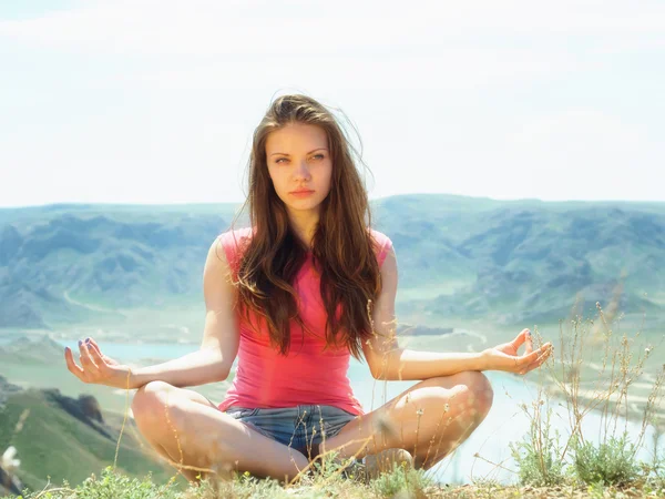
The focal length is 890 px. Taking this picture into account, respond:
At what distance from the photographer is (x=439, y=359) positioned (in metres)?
4.05

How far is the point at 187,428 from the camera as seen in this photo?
12.5 ft

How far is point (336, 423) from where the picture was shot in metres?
4.20

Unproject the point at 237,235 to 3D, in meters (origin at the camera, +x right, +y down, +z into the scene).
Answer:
(-0.48, -0.07, 4.54)

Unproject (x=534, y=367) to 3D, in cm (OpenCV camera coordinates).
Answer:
(88, 52, 390)

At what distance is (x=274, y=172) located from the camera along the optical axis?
429cm

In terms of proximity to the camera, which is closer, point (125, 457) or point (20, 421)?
point (20, 421)

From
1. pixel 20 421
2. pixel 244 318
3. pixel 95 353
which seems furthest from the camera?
pixel 244 318

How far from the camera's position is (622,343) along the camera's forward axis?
156 inches

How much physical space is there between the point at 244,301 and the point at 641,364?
6.04 feet

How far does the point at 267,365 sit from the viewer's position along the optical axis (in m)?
4.28

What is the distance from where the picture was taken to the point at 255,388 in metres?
4.29

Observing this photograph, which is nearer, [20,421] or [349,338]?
[20,421]

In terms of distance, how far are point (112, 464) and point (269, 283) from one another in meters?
1.10

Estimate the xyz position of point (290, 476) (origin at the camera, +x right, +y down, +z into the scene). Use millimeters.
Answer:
(-182, 990, 3898)

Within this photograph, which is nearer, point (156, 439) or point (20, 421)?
point (20, 421)

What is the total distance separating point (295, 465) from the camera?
383cm

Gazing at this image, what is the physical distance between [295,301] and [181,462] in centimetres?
93

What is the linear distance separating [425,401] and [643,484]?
1.00 meters

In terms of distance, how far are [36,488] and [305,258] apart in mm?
1747

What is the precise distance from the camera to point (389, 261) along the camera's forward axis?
4.53 metres

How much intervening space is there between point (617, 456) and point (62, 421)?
974cm

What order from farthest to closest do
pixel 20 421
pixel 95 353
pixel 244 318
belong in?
pixel 244 318 → pixel 95 353 → pixel 20 421
